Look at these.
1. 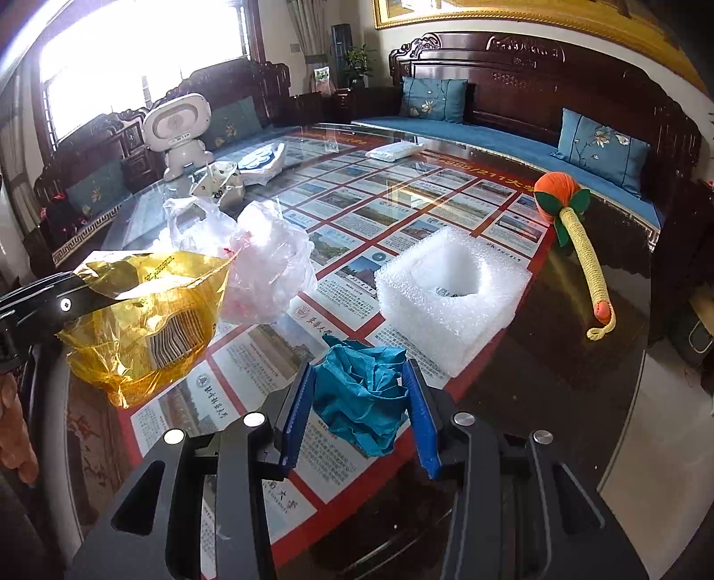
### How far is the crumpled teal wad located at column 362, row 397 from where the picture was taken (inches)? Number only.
3.9

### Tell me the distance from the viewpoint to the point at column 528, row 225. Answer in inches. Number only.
12.6

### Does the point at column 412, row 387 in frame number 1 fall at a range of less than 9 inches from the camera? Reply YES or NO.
YES

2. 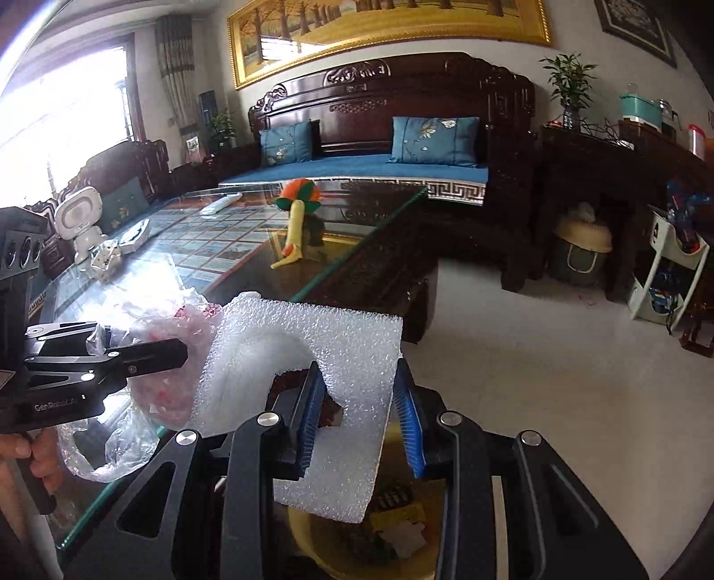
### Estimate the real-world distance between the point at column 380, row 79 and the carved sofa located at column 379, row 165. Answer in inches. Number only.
25.2

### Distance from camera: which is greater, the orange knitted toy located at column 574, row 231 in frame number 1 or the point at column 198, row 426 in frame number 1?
orange knitted toy located at column 574, row 231 in frame number 1

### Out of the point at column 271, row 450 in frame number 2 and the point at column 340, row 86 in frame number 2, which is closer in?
point at column 271, row 450 in frame number 2

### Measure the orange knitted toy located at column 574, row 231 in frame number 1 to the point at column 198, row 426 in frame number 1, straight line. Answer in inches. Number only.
16.8

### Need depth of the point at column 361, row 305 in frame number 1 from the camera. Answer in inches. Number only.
9.4

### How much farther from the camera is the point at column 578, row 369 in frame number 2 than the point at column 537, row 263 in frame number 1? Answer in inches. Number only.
17.2

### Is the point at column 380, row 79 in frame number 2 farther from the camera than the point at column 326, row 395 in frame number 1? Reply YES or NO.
YES

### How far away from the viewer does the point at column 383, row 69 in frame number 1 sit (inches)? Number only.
63.3

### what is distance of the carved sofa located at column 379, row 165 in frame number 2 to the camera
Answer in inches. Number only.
52.0

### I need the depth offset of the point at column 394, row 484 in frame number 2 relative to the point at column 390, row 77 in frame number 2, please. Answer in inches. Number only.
-28.0

